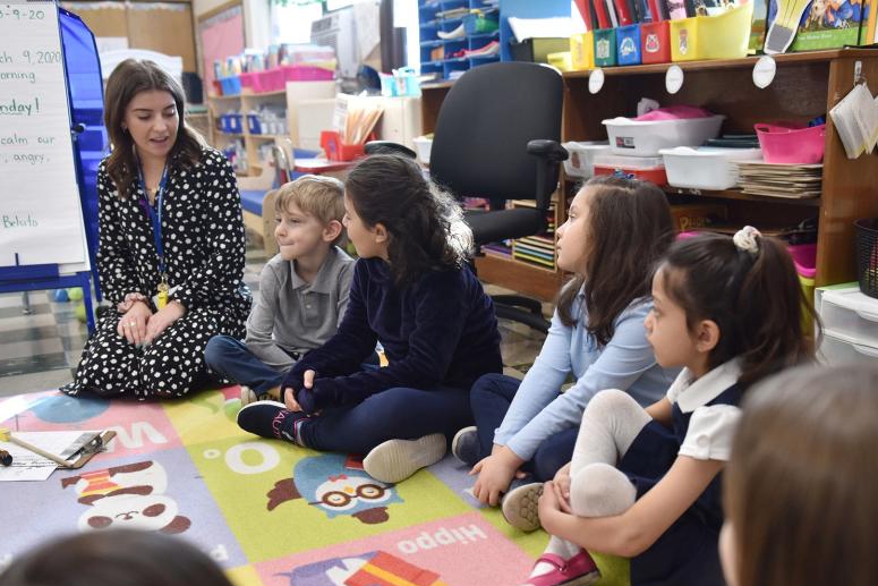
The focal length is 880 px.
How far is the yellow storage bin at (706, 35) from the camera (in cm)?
226.6
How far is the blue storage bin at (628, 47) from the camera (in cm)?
252.3
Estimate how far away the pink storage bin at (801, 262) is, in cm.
214.3
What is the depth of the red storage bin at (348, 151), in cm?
364.6
